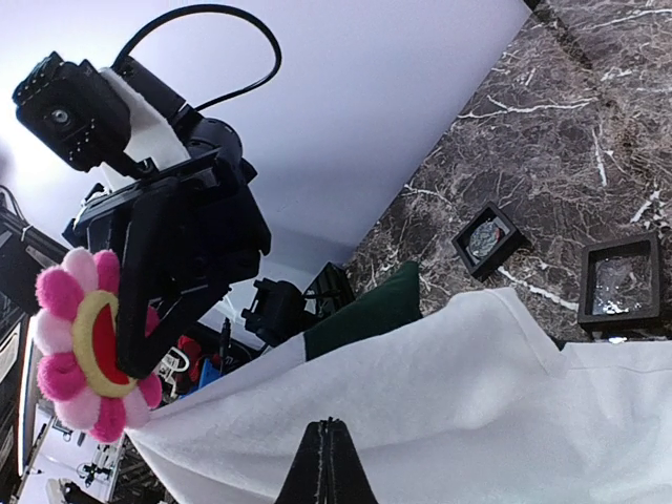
what is distance of point (296,201) to the camera
Measure in cm. Leave out the unit.
=> 66.7
Compare the depth of point (208,101) and point (150,180). Which is farther?
=> point (208,101)
What's the length of the vector from point (296,201) to point (208,101) (cm)? Leave out the unit.
=> 24.7
